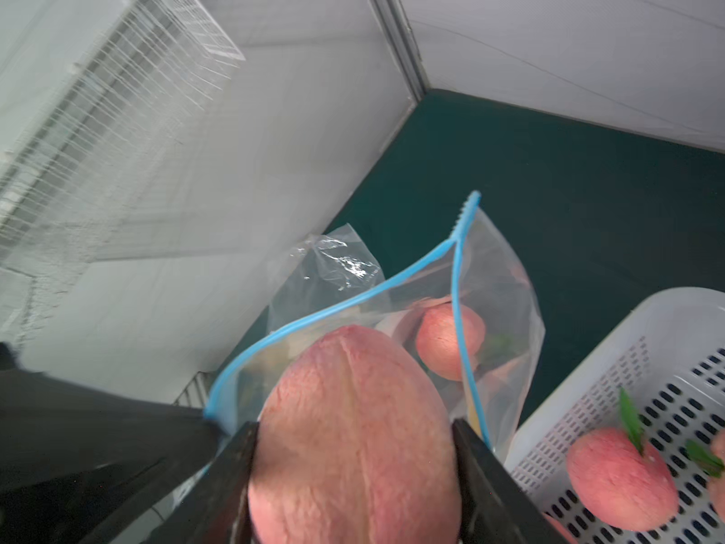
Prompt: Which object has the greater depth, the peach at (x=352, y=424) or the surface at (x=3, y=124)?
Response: surface at (x=3, y=124)

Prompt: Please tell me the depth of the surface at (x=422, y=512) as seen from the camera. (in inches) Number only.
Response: 2.8

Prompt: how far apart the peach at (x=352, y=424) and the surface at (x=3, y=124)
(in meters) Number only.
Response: 0.495

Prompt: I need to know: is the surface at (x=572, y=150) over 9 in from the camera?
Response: yep

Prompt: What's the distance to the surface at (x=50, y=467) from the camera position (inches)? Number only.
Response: 3.0

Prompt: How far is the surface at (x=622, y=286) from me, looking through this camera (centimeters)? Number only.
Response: 35.2

